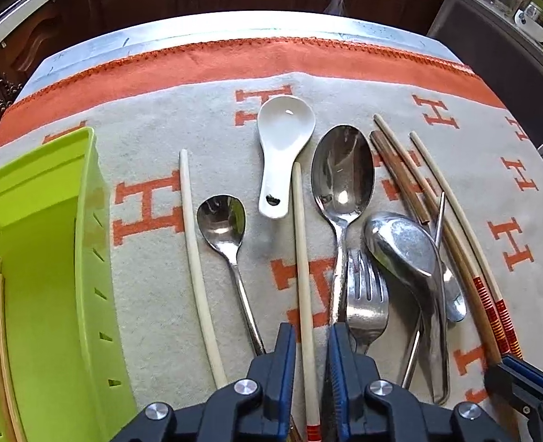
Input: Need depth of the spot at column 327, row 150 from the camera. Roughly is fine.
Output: 17 cm
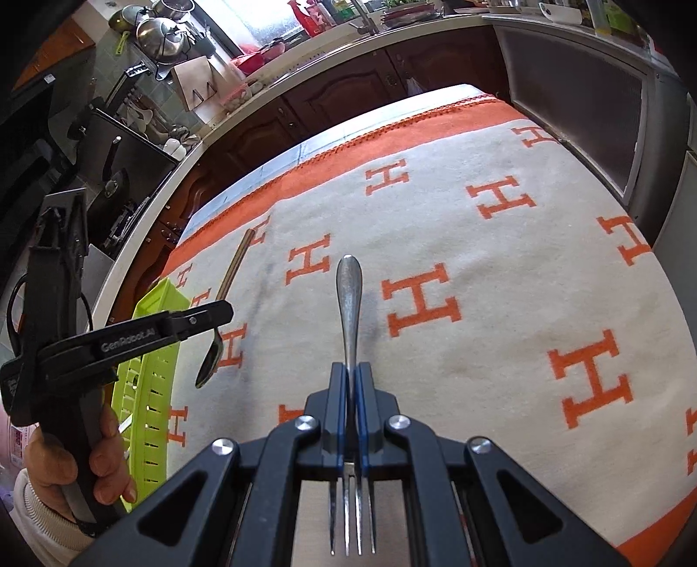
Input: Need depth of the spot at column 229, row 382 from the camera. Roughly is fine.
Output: 21 cm
